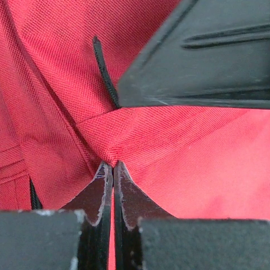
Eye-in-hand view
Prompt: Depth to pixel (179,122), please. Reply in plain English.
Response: 15.6 cm, roughly.

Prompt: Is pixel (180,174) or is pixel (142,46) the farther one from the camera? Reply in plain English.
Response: Pixel (180,174) is farther.

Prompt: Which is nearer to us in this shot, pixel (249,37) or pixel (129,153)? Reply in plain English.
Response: That's pixel (249,37).

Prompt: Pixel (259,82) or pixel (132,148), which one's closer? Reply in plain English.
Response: Going with pixel (259,82).

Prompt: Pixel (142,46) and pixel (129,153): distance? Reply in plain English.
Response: Estimated: 6.6 cm.

